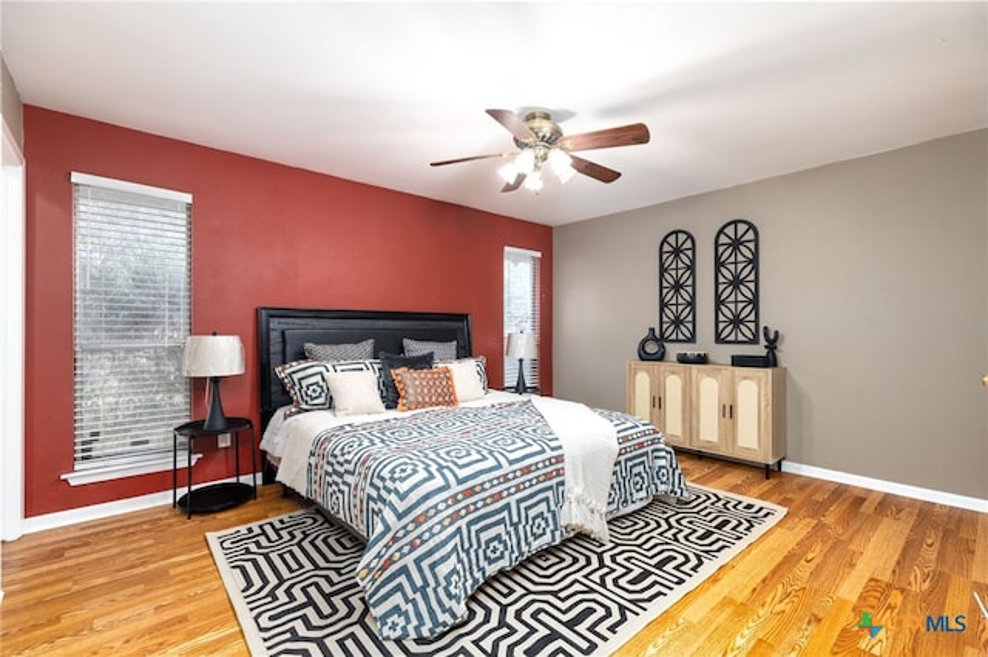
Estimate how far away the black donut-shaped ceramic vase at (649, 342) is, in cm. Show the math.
Opposite edges: (651, 326), (651, 361)
True size ≈ 36.8 cm
Size in the image = 361 − 326 = 35 px
Focal length ≈ 460 px
Depth = focal length × true size ÷ size in the image = 460 × 36.8 ÷ 35 = 483.7 cm
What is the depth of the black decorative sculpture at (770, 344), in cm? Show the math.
Opposite edges: (768, 326), (772, 367)
True size ≈ 36.3 cm
Size in the image = √((772 − 768)² + (367 − 326)²) = 41 px
Depth = focal length × true size ÷ size in the image = 460 × 36.3 ÷ 41 = 407.3 cm
